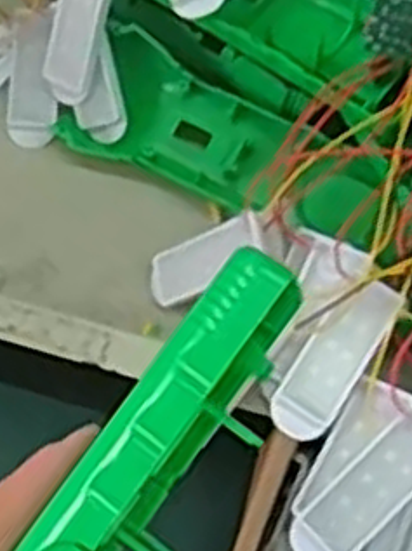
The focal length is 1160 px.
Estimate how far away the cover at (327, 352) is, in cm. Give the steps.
Endpoints: (383, 284), (285, 435)
Physical size ~ 5.7 cm
Apparent size = sqrt((383 - 285)**2 + (435 - 284)**2) = 180 px
Depth = focal length * physical size / apparent size = 1160 * 5.7 / 180 = 36.7 cm
